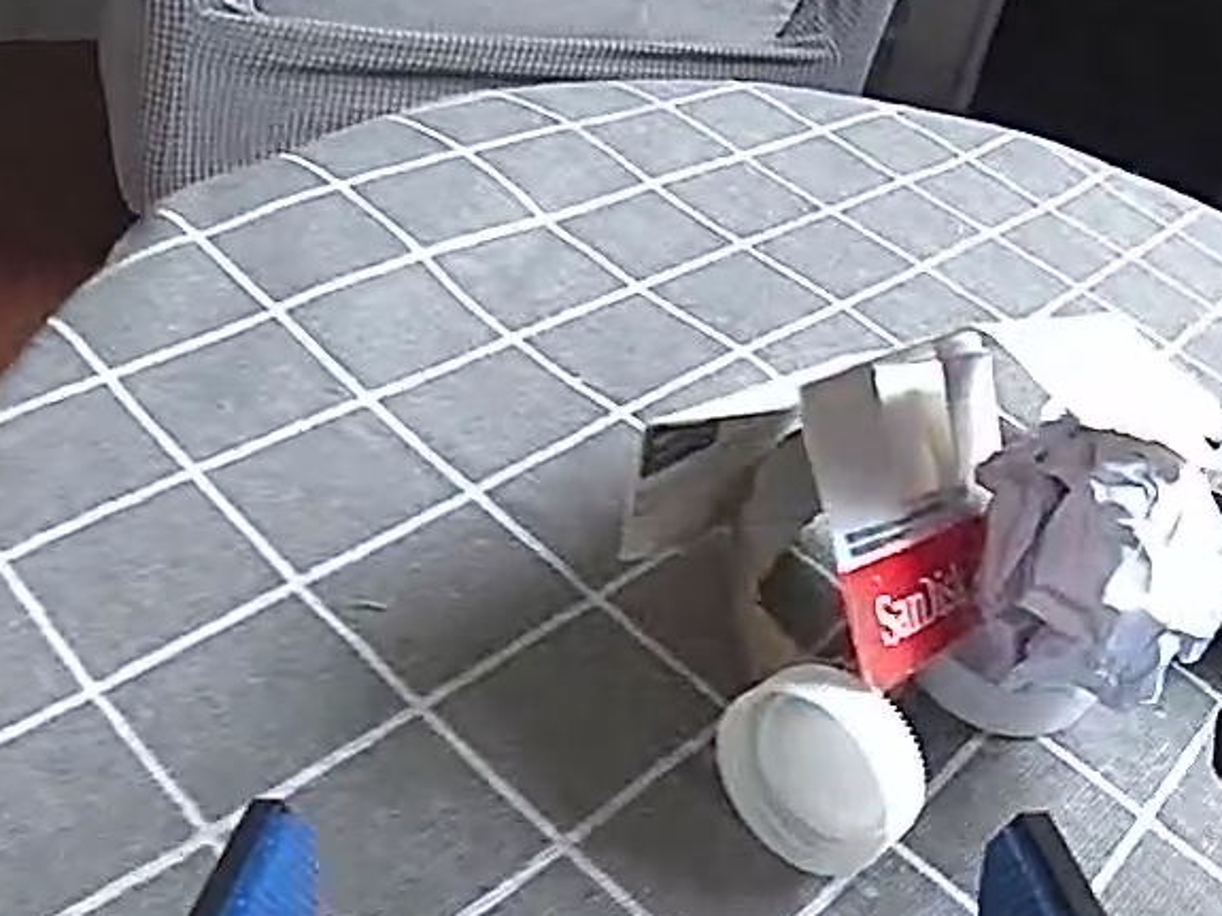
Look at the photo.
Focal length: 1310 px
Question: Does the part of the red-and-white SanDisk box located at (906, 579) lie within pixel columns 0 to width / 2?
A) no
B) yes
Answer: A) no

Question: From which side should air be blown at the white round lid located at (821, 774) to move it away from the photo's middle, right or left?
A) left
B) right
Answer: A) left

Question: Suppose the lens faces south horizontally: is the red-and-white SanDisk box located at (906, 579) more to the east or west of the image centre?
A) east
B) west
Answer: B) west

Question: With pixel columns counted from the left edge, is the centre column minus the crumpled white paper ball located at (1097, 579)'s column positive or negative?
A) negative
B) positive
Answer: A) negative

Question: One person says the white round lid located at (821, 774) is left of the crumpled white paper ball located at (1097, 579) in the camera view; another says right. Which word did the mistaken person use: left or right?
A) right
B) left
Answer: A) right

